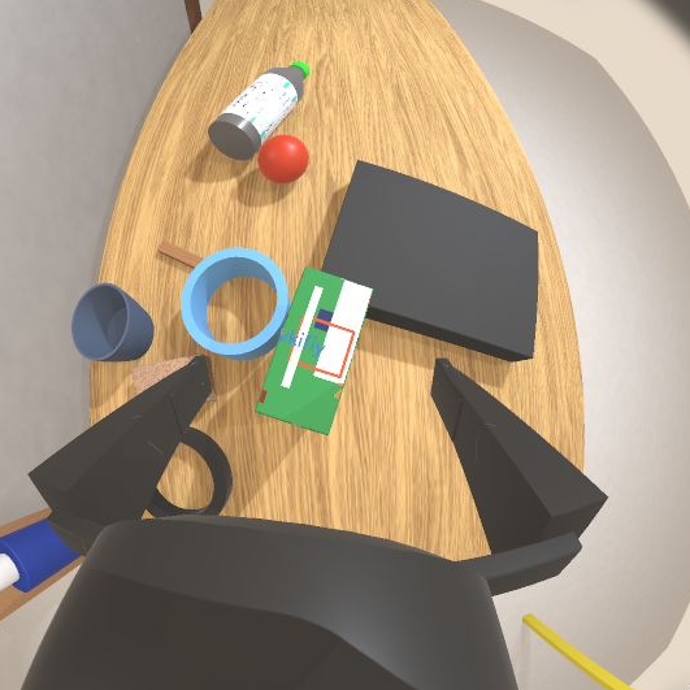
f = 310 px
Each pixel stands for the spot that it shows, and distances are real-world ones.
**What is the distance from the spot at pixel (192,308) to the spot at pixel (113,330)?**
111 mm.

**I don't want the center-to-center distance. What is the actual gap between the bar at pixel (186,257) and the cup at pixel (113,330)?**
61 mm.

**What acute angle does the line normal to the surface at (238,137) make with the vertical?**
89°.

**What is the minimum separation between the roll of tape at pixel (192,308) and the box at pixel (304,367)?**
12 mm.

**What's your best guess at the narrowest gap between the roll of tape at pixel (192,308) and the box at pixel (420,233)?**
23 mm.

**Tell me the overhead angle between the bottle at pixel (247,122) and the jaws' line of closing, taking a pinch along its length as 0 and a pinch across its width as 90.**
67°.

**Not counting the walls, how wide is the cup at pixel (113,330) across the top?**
65 mm.

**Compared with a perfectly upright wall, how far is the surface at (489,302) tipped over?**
90°.

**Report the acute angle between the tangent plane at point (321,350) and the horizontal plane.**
0°.

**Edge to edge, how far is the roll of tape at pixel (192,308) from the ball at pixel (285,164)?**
95 mm.

